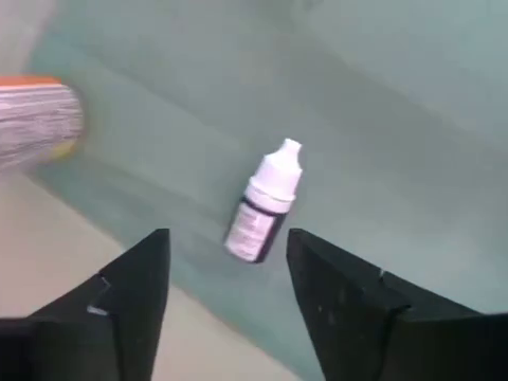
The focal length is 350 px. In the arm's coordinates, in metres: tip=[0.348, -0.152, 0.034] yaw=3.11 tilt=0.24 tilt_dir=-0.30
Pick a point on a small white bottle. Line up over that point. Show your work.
Small white bottle: at (260, 204)
Where the gripper would land: (246, 221)
Offset right in the image ≈ 0.005 m
Offset up in the image ≈ 0.007 m
Image right, in the arm's axes = (cos(yaw), sin(yaw)) = (cos(3.11), sin(3.11)) = (-1.000, 0.032)
Image up, in the arm's axes = (-sin(yaw), cos(yaw)) = (-0.032, -1.000)
Move = offset right · image right + offset up · image up = 0.005 · (-1.000, 0.032) + 0.007 · (-0.032, -1.000) = (-0.005, -0.007) m
New position = tip + move = (0.348, -0.152) + (-0.005, -0.007) = (0.343, -0.159) m
Length of the move = √((-0.005)² + (-0.007)²) = 0.009 m
Lined up already (within 0.02 m)? 0.009 < 0.02, so yes
